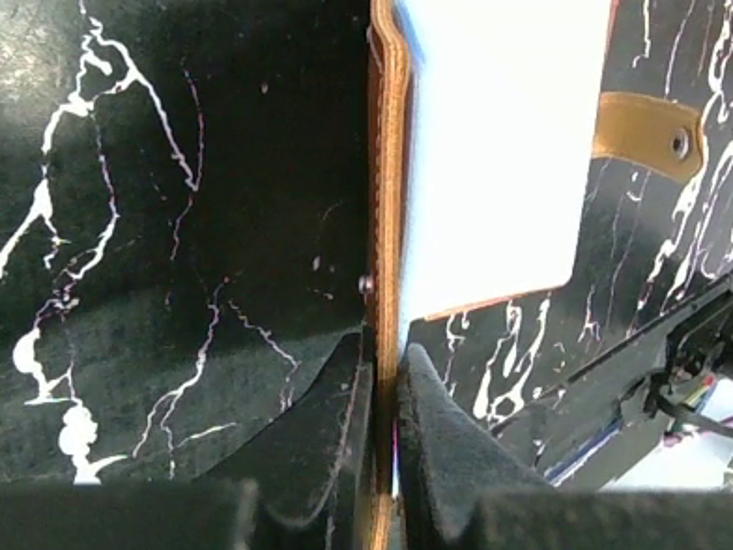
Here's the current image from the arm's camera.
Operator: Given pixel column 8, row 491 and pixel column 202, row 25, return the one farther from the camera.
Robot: pixel column 202, row 25
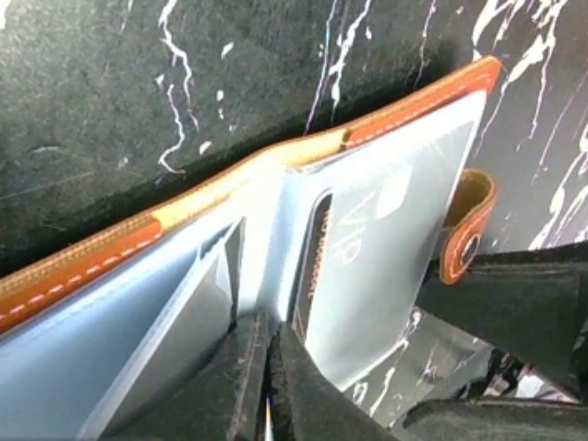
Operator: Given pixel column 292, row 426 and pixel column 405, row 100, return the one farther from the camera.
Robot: pixel column 405, row 100
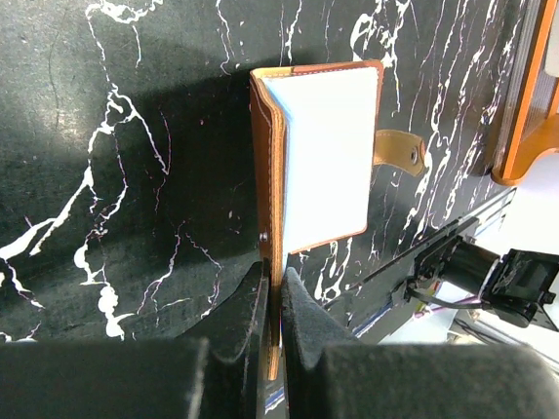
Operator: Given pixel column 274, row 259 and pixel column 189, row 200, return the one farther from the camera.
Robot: pixel column 189, row 200
